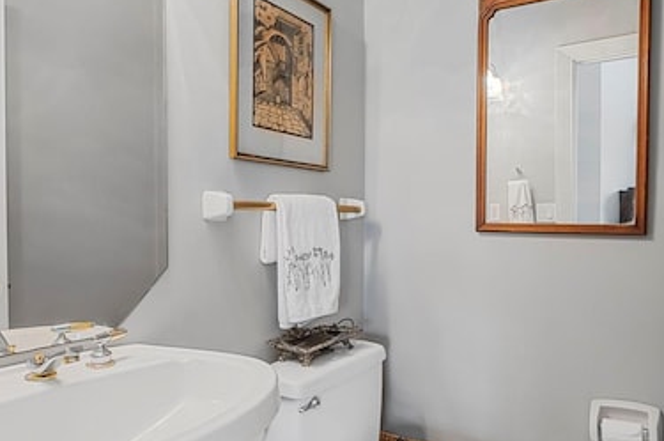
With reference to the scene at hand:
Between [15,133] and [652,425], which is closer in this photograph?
[15,133]

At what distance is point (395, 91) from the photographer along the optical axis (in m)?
1.97

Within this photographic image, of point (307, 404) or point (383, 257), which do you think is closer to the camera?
point (307, 404)

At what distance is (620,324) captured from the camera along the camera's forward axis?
1502 millimetres

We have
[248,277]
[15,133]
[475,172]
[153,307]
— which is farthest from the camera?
[475,172]

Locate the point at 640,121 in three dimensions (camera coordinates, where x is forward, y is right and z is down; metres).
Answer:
(1.46, 0.93, -0.30)

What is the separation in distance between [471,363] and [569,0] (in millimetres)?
1271

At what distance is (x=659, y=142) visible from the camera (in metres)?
1.45

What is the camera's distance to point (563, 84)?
5.22 ft

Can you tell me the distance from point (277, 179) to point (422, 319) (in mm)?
779

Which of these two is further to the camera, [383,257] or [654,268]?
[383,257]

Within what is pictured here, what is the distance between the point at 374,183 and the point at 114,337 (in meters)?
1.17

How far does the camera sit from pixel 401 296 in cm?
194

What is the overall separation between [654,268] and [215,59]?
4.68 feet

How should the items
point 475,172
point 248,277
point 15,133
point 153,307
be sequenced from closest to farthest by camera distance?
1. point 15,133
2. point 153,307
3. point 248,277
4. point 475,172

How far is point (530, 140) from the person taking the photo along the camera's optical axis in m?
1.66

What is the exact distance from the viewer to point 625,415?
1472mm

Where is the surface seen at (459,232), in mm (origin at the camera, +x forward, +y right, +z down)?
(1816, 476, 48)

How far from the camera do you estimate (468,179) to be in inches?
70.9

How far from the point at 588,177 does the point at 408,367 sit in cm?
96

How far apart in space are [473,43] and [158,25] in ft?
3.52

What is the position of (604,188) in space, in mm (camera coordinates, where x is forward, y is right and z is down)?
(1526, 865, -99)

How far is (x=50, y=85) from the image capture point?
1098 mm
